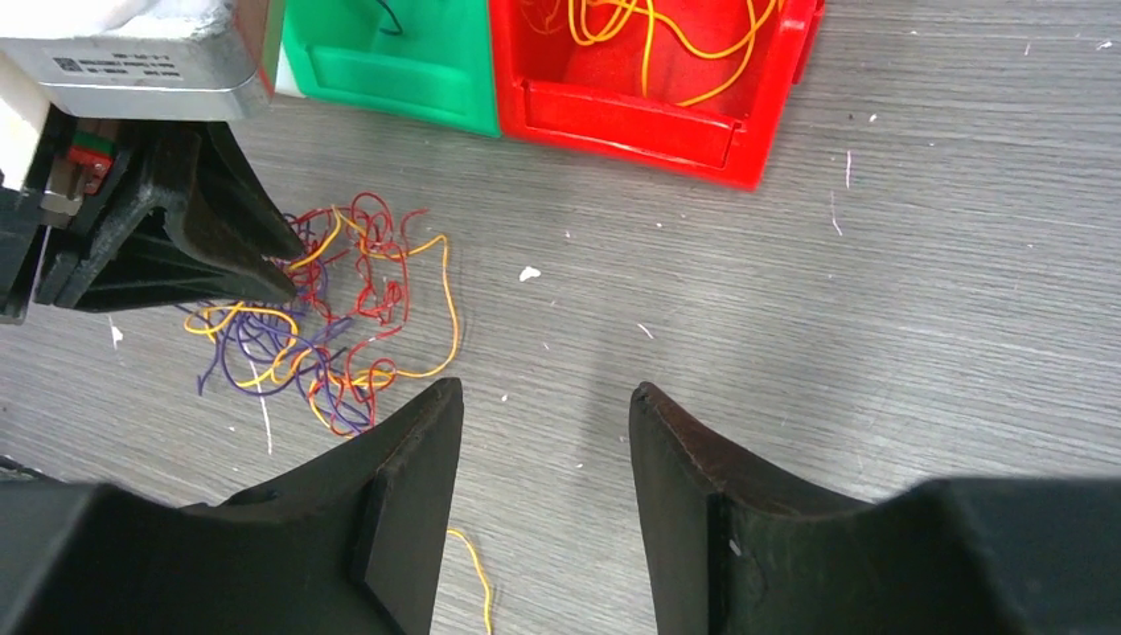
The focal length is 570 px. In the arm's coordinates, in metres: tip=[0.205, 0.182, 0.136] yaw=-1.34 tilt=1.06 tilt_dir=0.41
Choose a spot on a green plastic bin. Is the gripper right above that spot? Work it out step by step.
Green plastic bin: pixel (418, 73)
Where the gripper would land: (627, 404)
Gap right in the image ≈ -0.086 m
Gap up in the image ≈ 0.153 m
Image right, in the arm's axes = (cos(yaw), sin(yaw)) = (cos(-1.34), sin(-1.34)) = (0.229, -0.973)
Image up, in the arm's axes = (-sin(yaw), cos(yaw)) = (0.973, 0.229)
Move = gap right × image right + gap up × image up = -0.086 × (0.229, -0.973) + 0.153 × (0.973, 0.229) = (0.129, 0.119) m
Goal = tip + move = (0.205, 0.182) + (0.129, 0.119) = (0.334, 0.301) m
Length of the move = √(0.129² + 0.119²) = 0.176 m
Lined up (within 0.02 m)? 0.176 ≥ 0.02, so no
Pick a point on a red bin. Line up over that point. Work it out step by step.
Red bin: pixel (574, 105)
Where the gripper would land: (627, 404)
Gap right in the image ≈ -0.011 m
Gap up in the image ≈ 0.126 m
Image right, in the arm's axes = (cos(yaw), sin(yaw)) = (cos(-1.34), sin(-1.34)) = (0.229, -0.973)
Image up, in the arm's axes = (-sin(yaw), cos(yaw)) = (0.973, 0.229)
Move = gap right × image right + gap up × image up = -0.011 × (0.229, -0.973) + 0.126 × (0.973, 0.229) = (0.120, 0.040) m
Goal = tip + move = (0.205, 0.182) + (0.120, 0.040) = (0.325, 0.222) m
Length of the move = √(0.120² + 0.040²) = 0.126 m
Lined up to begin with (within 0.02 m)? 0.126 ≥ 0.02, so no
